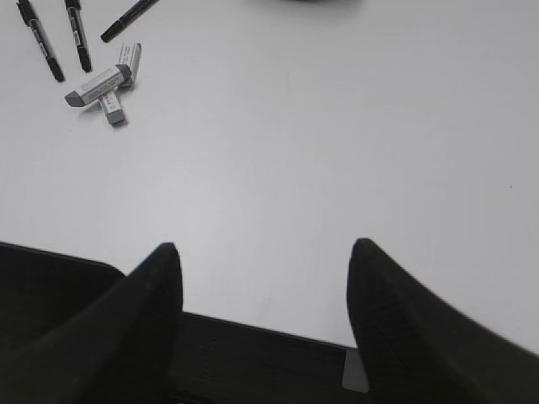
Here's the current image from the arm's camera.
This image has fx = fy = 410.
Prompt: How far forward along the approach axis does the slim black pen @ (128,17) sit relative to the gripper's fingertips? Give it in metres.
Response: 0.398 metres

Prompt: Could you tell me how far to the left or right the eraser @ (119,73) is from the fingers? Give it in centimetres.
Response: left by 13.6 centimetres

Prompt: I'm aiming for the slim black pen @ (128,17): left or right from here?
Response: left

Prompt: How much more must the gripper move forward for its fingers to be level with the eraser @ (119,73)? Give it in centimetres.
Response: 31.2 centimetres

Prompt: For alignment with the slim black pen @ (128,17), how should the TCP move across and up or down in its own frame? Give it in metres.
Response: left by 0.145 metres and up by 0.053 metres

